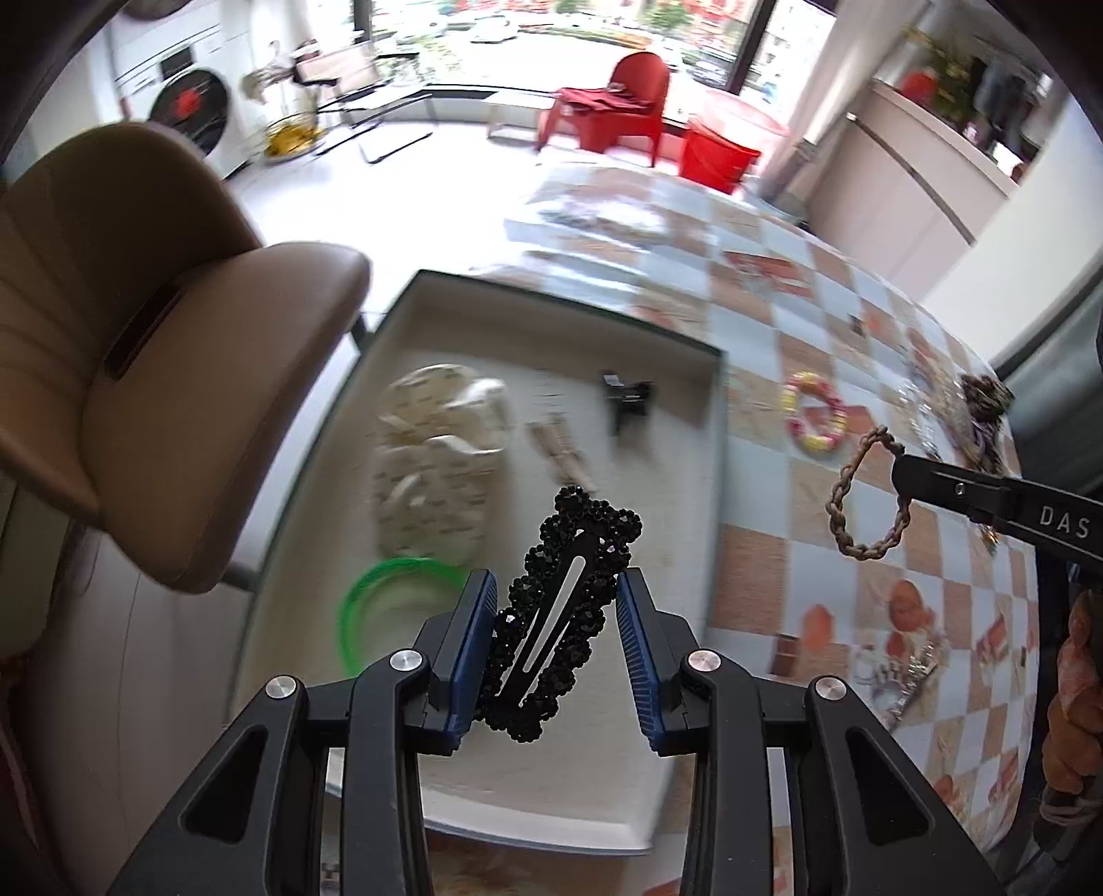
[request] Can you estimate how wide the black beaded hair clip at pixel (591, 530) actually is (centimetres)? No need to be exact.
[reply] About 3 cm, judging by the image.
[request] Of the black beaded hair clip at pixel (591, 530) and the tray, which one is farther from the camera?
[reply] the tray
